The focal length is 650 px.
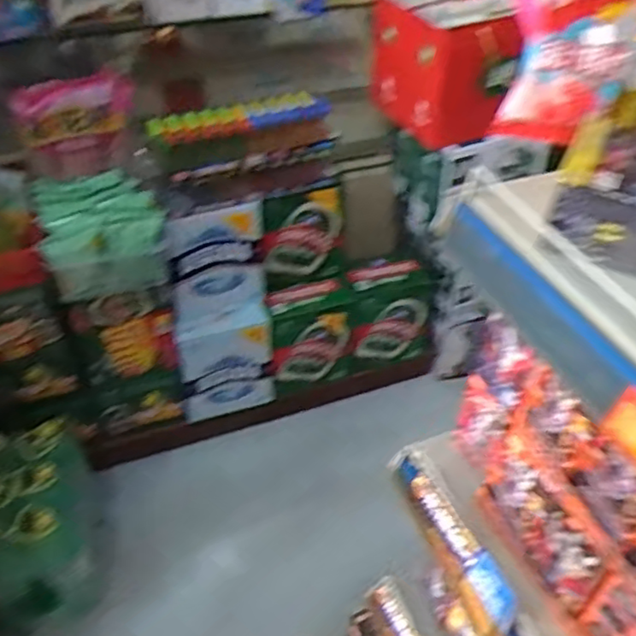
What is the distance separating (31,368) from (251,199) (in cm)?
57.1

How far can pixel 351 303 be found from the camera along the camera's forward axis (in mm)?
1615

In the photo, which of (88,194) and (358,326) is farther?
(358,326)

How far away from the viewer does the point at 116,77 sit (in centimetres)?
131.8

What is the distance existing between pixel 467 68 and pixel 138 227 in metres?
0.787

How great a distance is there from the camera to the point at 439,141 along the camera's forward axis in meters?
1.554

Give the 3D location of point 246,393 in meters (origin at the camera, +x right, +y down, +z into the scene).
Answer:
(-0.179, 0.190, 1.634)

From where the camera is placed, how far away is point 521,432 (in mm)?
621

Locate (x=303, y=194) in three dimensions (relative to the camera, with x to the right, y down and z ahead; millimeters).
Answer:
(-34, -282, 1488)

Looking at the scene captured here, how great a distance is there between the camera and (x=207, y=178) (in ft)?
4.308

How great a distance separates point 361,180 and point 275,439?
0.769m

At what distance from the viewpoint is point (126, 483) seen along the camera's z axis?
1427mm

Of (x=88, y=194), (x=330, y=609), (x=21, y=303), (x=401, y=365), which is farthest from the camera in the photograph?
(x=401, y=365)

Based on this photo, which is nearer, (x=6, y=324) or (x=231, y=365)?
(x=6, y=324)

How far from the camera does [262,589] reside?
1441mm

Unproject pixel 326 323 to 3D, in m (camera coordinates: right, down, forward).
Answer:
(0.020, 0.014, 1.606)

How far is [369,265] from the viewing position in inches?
66.54

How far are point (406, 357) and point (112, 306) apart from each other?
0.873 m

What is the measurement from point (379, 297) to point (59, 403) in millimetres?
789

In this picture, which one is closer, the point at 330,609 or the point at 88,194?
the point at 88,194

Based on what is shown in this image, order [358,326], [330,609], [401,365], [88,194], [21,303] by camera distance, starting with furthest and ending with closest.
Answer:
[401,365]
[358,326]
[330,609]
[88,194]
[21,303]

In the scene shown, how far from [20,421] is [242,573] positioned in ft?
1.909

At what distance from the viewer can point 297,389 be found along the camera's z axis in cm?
173.3
